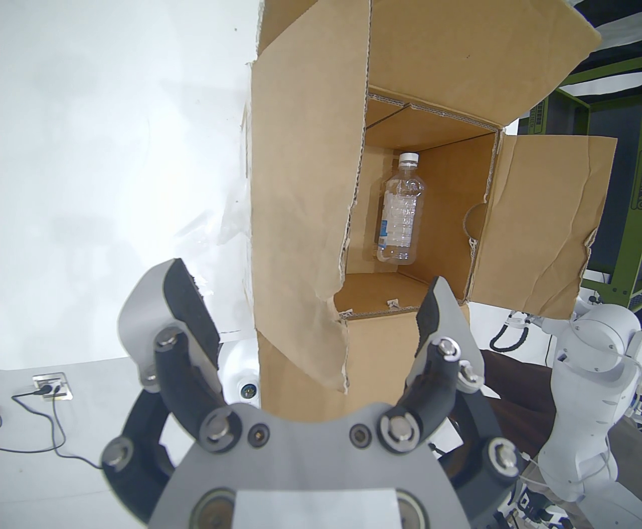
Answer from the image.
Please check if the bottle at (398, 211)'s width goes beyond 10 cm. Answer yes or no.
No.

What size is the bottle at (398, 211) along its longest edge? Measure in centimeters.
Approx. 19 cm.

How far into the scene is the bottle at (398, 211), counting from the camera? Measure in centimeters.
Approx. 39 cm.

